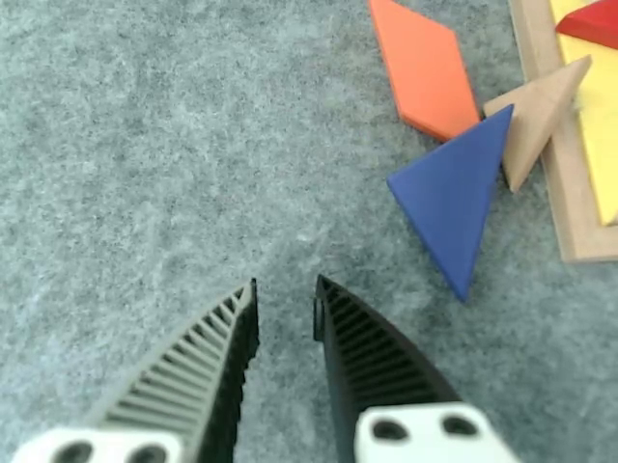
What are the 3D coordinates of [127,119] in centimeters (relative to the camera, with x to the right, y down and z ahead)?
(-6.9, -4.3, 16.8)

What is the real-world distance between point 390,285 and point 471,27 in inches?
4.21

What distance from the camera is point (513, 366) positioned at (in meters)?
0.143

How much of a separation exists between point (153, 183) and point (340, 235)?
0.236ft

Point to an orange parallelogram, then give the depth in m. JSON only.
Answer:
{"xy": [424, 66], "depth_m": 0.156}

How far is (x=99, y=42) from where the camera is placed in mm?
174

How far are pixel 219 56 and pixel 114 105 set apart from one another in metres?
0.045

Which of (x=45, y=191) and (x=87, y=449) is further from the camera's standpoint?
(x=45, y=191)

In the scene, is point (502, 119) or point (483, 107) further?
point (483, 107)

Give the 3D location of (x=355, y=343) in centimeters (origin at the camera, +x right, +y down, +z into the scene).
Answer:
(1.1, 2.6, 10.1)

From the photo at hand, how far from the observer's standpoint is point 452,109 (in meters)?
0.154

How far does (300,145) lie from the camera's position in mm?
163

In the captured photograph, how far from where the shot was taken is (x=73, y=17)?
178 millimetres

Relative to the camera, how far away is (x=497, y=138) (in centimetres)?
14.2

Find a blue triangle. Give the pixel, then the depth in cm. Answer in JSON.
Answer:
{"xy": [454, 198], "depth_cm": 14.3}

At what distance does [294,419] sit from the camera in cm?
14.1

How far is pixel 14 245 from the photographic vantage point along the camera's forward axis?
159mm

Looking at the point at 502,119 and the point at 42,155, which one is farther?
the point at 42,155

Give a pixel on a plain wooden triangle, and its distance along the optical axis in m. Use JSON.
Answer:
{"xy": [536, 116], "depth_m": 0.146}

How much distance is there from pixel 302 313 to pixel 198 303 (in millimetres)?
36
